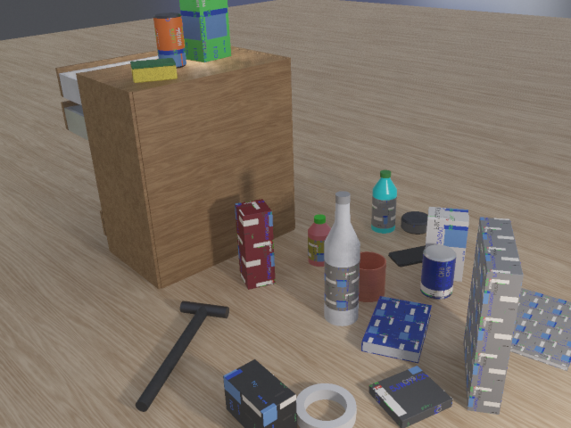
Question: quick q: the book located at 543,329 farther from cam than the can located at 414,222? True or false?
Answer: false

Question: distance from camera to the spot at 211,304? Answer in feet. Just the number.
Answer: 4.4

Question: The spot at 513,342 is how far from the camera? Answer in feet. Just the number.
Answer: 3.9

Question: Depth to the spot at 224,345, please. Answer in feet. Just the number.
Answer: 4.1

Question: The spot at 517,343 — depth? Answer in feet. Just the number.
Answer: 3.9

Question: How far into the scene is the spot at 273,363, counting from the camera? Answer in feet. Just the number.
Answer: 3.9

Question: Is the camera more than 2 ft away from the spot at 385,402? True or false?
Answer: true

